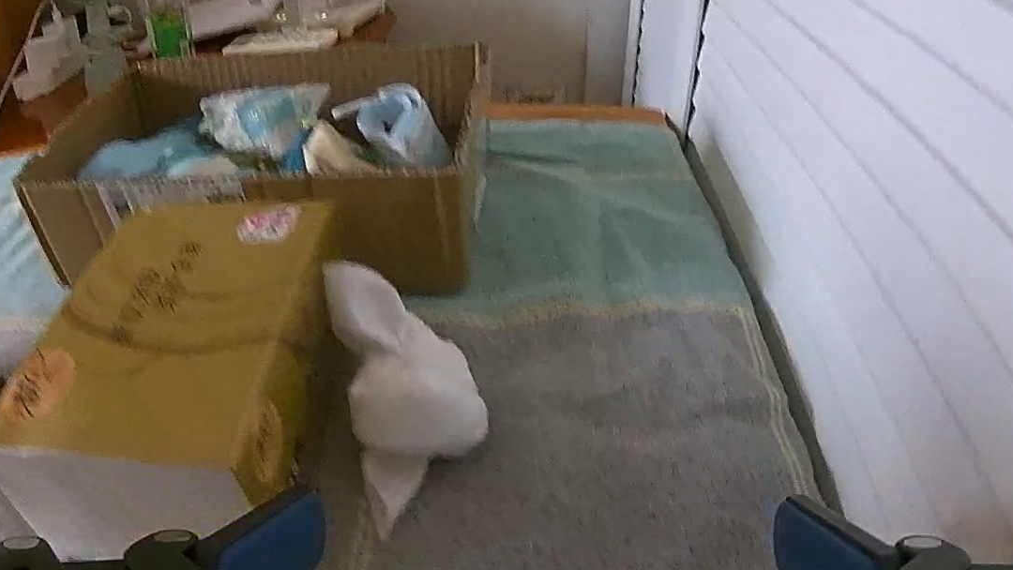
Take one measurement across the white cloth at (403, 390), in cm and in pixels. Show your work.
Real size: about 4.1 cm
Edge pixels: (349, 402), (471, 376)
Apparent size = sqrt((471 - 349)^2 + (402 - 376)^2) = 125 px
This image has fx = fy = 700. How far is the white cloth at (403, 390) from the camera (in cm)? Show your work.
Distance = focal length * real size / apparent size = 700 * 4.1 / 125 = 23.0 cm
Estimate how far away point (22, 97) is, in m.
0.672
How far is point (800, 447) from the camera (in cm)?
24.6
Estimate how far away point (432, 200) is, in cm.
26.7
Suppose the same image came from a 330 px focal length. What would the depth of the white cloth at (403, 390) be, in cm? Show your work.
Distance = focal length * real size / apparent size = 330 * 4.1 / 125 = 10.8 cm
